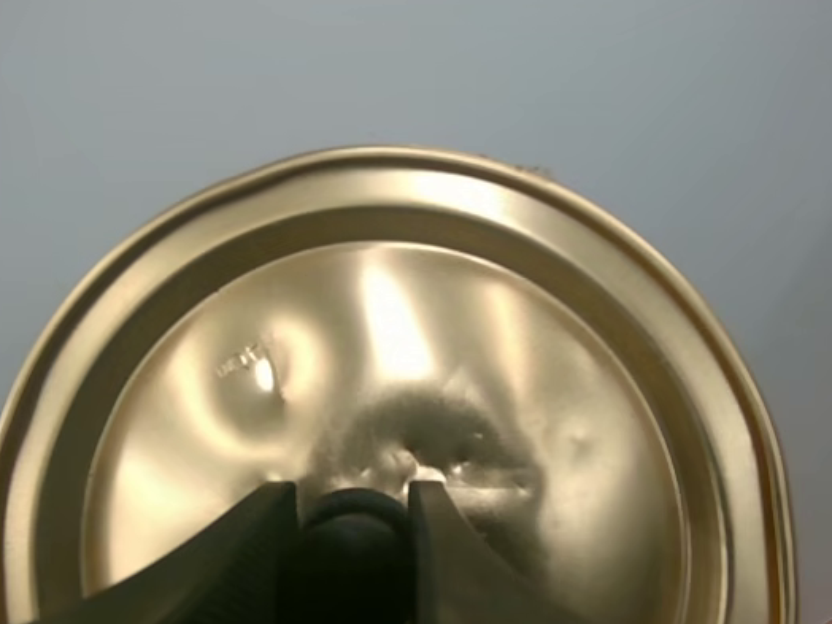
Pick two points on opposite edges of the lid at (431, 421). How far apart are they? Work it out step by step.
Physical span ~ 16.2 cm
Endpoints: (24, 368), (781, 467)
Span in the image = sqrt((781 - 24)**2 + (467 - 368)**2) = 763 px
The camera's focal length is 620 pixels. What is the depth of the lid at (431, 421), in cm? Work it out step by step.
Distance from the camera = focal length * physical span / span in the image = 620 * 16.2 / 763 = 13.2 cm
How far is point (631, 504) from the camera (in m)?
0.133
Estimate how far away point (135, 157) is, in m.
0.286
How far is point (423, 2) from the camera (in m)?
0.299
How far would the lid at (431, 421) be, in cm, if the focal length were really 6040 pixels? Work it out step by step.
Distance from the camera = focal length * physical span / span in the image = 6040 * 16.2 / 763 = 128.2 cm
